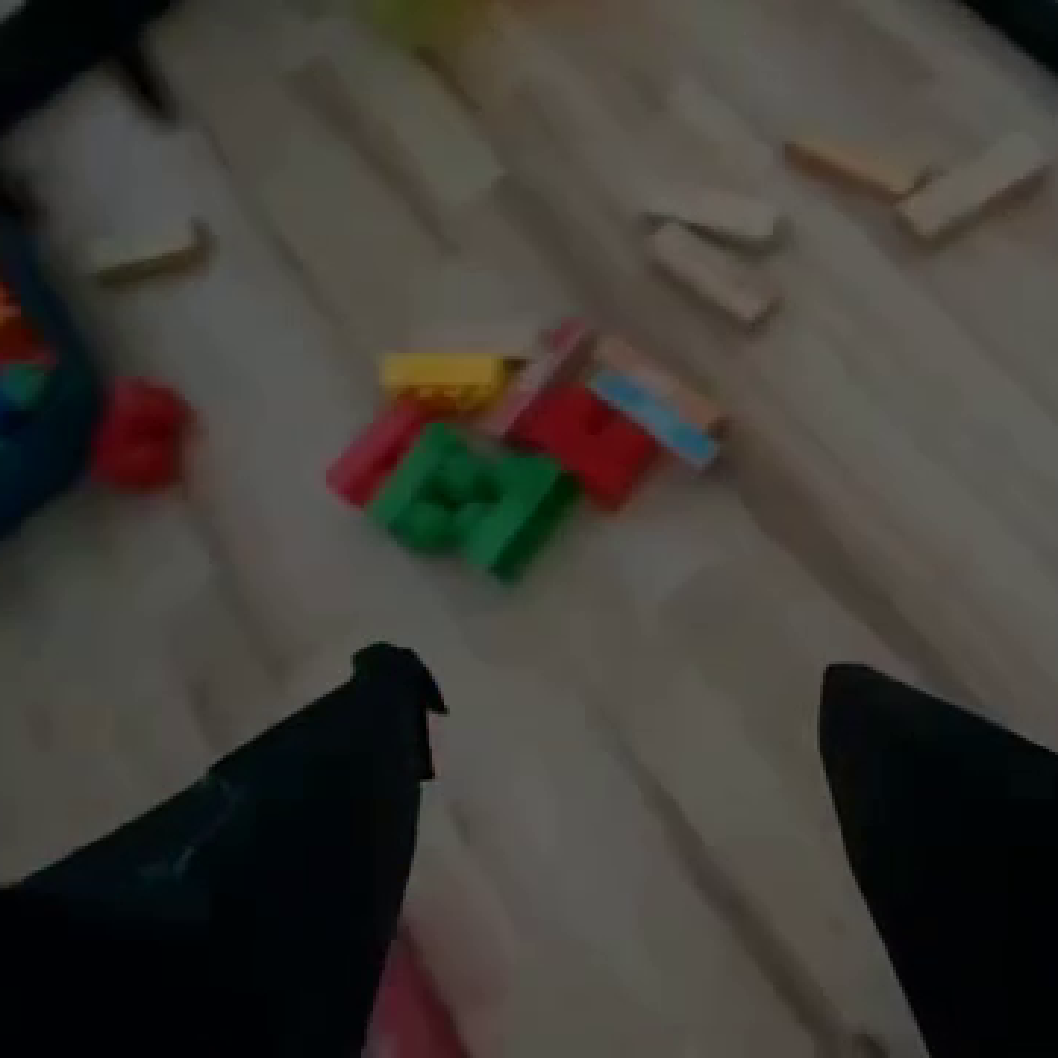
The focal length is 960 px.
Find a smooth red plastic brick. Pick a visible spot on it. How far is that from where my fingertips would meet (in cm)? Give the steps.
Where the fingertips would meet: at (636, 697), depth ≈ 10.9 cm
Smooth red plastic brick: at (371, 456), depth ≈ 49.8 cm
Forward = object depth - fingertip depth = 49.8 - 10.9 = 38.9 cm
Right of the fingertips ≈ -10.0 cm
Down from the fingertips ≈ -5.9 cm
Straight-line distance = sqrt(forward^2 + right^2 + down^2) = sqrt(38.9^2 + (-10.0)^2 + (-5.9)^2) = 40.6 cm
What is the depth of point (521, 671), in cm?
47.9
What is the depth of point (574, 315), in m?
0.532
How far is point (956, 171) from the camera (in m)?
0.498
